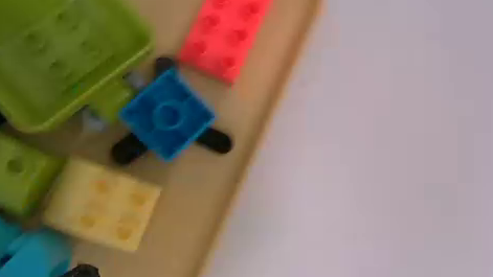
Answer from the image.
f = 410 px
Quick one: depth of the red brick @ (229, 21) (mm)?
214 millimetres
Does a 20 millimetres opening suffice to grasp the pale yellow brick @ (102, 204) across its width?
no
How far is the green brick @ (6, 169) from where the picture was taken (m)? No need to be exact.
0.17 metres
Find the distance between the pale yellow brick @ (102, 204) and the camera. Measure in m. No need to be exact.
0.18 metres
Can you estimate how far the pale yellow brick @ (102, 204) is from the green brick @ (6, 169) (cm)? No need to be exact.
4 centimetres
